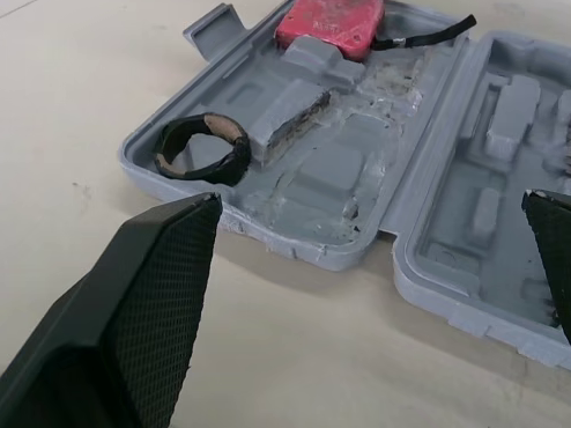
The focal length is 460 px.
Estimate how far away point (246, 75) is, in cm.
26.4
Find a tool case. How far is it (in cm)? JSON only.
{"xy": [417, 145], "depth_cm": 22.1}
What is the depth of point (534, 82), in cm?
25.5
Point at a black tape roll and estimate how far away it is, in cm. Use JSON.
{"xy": [228, 171], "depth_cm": 20.6}
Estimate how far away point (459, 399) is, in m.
0.155
